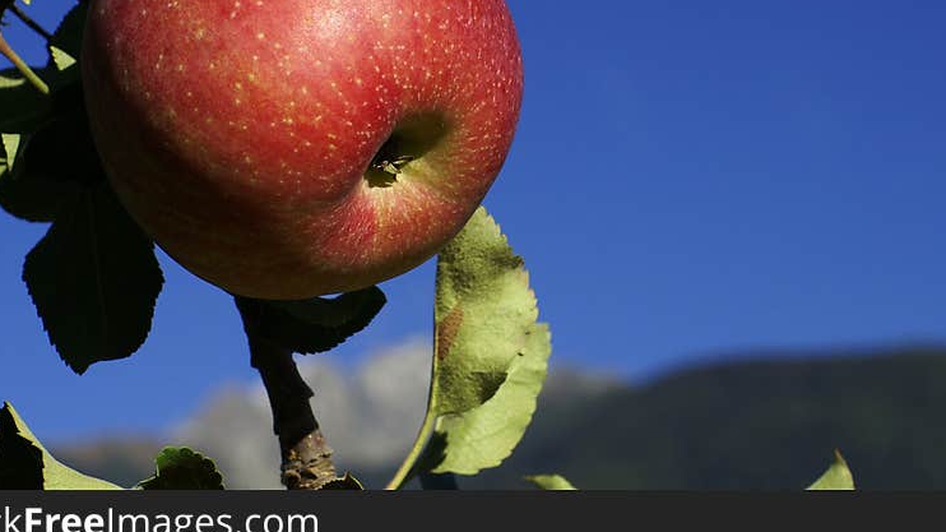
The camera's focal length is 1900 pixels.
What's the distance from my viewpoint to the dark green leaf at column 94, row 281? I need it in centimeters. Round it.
37 cm
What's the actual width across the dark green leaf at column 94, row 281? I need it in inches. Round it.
1 in
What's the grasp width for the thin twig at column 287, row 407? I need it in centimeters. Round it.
1 cm
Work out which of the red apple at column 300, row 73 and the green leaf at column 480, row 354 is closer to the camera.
The red apple
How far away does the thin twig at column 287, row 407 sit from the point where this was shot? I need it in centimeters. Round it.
36 cm
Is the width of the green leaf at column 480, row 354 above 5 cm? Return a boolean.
False
